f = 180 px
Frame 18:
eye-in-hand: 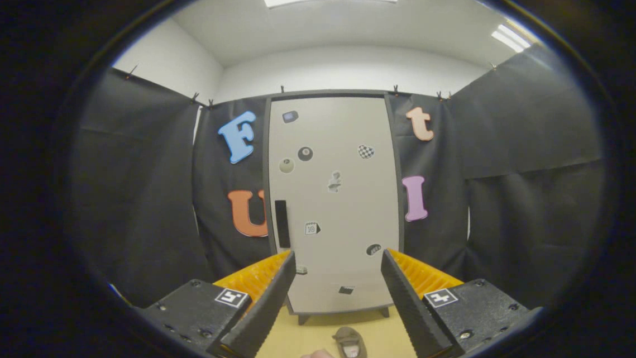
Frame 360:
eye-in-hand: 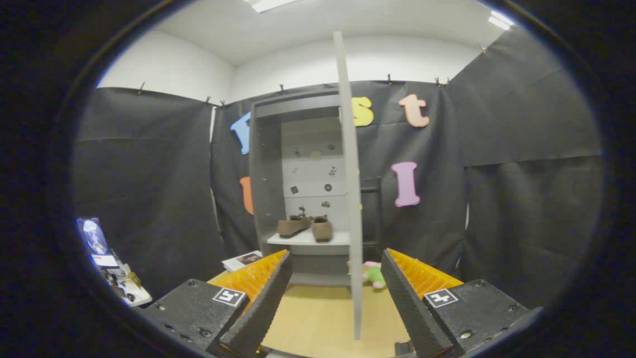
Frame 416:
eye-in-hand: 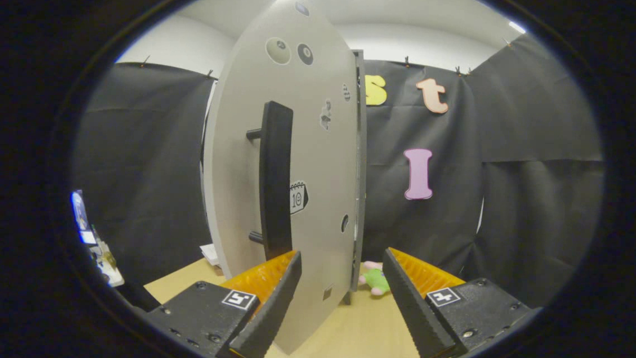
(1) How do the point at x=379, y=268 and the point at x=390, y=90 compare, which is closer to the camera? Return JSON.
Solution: {"estimate": "point at x=379, y=268"}
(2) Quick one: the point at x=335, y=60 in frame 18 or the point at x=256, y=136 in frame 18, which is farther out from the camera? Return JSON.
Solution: {"estimate": "point at x=335, y=60 in frame 18"}
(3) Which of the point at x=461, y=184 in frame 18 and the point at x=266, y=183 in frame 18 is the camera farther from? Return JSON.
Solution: {"estimate": "point at x=461, y=184 in frame 18"}
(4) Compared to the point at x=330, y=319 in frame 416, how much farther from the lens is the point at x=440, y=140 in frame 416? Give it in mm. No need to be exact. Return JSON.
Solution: {"estimate_mm": 425}
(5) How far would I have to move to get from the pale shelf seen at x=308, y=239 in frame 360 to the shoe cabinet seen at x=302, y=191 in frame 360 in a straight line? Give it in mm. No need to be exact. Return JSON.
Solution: {"estimate_mm": 314}
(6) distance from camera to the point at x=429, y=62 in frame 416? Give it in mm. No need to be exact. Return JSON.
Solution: {"estimate_mm": 833}
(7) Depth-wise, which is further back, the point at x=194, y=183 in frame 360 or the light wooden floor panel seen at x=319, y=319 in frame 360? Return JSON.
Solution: {"estimate": "point at x=194, y=183 in frame 360"}
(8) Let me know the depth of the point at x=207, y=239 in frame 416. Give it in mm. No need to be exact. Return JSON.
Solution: {"estimate_mm": 1095}
